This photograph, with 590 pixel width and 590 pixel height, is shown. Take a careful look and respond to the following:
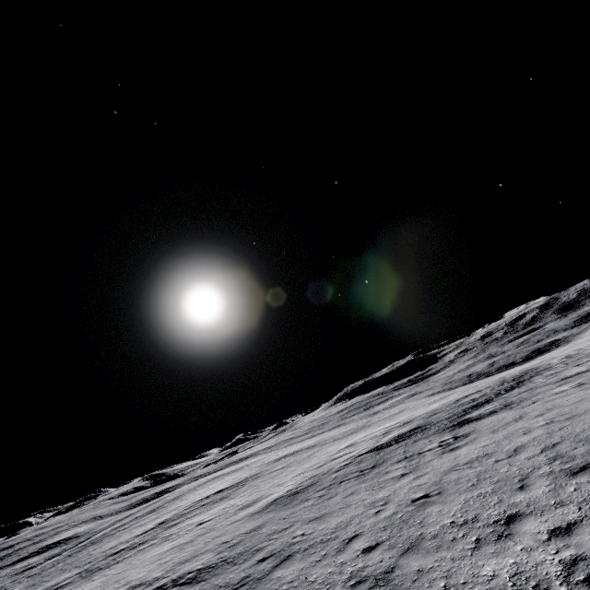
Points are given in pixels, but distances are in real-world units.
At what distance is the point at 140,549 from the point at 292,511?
1406 centimetres

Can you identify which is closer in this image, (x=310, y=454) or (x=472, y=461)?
(x=472, y=461)

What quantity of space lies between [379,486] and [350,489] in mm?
1750

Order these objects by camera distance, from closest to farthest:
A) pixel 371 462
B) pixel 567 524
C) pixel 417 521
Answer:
pixel 567 524 → pixel 417 521 → pixel 371 462

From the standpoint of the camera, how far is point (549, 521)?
217 inches

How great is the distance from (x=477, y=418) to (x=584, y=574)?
1215 centimetres

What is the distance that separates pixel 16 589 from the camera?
1121 inches

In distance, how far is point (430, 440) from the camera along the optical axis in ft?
48.5

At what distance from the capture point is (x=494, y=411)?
14992 mm

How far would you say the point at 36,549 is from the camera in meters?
62.0

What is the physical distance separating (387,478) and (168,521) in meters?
24.6

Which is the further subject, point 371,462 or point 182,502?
point 182,502

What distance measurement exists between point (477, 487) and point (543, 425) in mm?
4396

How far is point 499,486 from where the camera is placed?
748 cm

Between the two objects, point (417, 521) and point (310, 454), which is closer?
point (417, 521)

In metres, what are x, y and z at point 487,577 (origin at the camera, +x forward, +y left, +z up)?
(4.88, -3.18, -4.67)

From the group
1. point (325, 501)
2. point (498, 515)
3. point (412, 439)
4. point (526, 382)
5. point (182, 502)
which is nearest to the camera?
point (498, 515)

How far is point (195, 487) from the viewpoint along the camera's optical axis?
47594 millimetres

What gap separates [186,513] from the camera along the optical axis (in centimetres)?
2631

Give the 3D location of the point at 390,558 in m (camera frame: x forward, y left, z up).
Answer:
(6.54, -2.11, -5.83)

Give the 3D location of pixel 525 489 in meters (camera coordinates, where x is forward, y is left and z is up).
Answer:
(6.84, -5.33, -4.52)

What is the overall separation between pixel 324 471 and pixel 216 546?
25.4 ft

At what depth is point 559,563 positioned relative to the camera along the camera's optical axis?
4543 millimetres
